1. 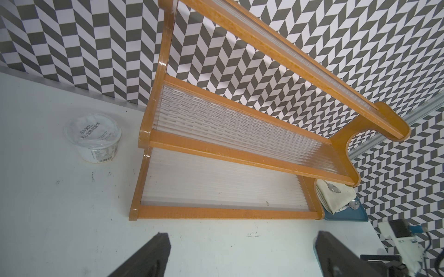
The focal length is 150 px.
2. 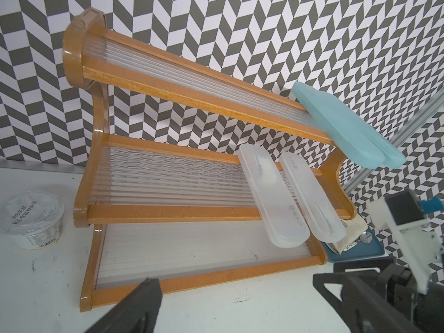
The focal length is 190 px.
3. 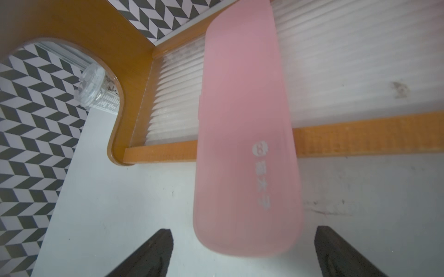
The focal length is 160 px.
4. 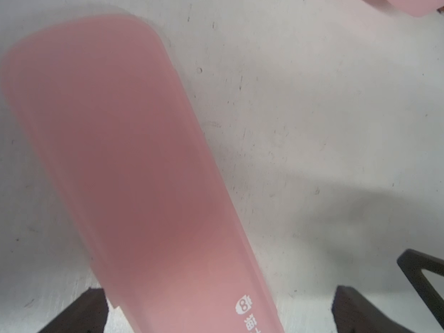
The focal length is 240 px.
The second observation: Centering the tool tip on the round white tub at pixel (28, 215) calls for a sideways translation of 29 centimetres left.
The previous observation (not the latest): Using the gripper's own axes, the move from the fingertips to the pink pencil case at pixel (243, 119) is 1 centimetre right, 5 centimetres up and 6 centimetres forward.
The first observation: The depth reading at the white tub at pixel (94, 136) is 25 centimetres.
